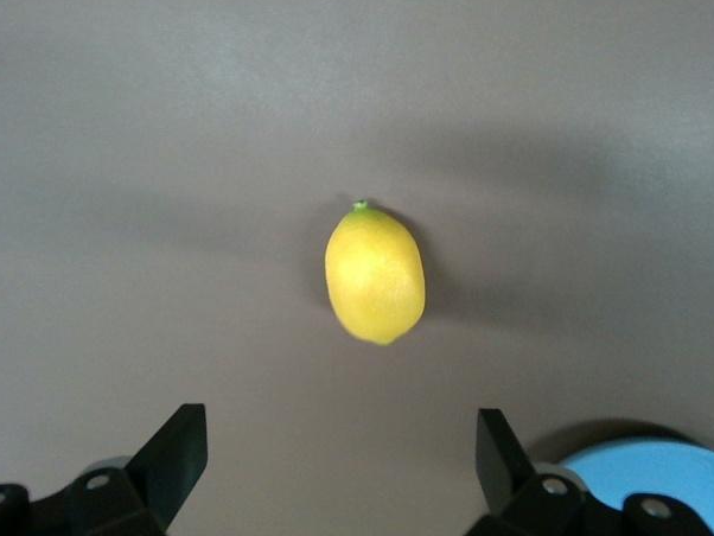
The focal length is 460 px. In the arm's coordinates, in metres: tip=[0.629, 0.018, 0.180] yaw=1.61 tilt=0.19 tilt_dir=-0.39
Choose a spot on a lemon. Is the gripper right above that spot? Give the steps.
Lemon: at (374, 268)
Spot straight below the gripper: (369, 309)
Offset right in the picture ~ 0.004 m
Offset up in the picture ~ 0.025 m
Picture right, in the arm's axes = (cos(yaw), sin(yaw)) = (cos(1.61), sin(1.61)) = (-0.039, 0.999)
Picture up, in the arm's axes = (-sin(yaw), cos(yaw)) = (-0.999, -0.039)
Move = offset right * picture right + offset up * picture up = 0.004 * (-0.039, 0.999) + 0.025 * (-0.999, -0.039) = (-0.025, 0.003) m
Goal = tip + move = (0.629, 0.018) + (-0.025, 0.003) = (0.604, 0.021) m
Distance to move = sqrt((-0.025)**2 + 0.003**2) = 0.025 m
Lined up (within 0.02 m)? 0.025 >= 0.02, so no
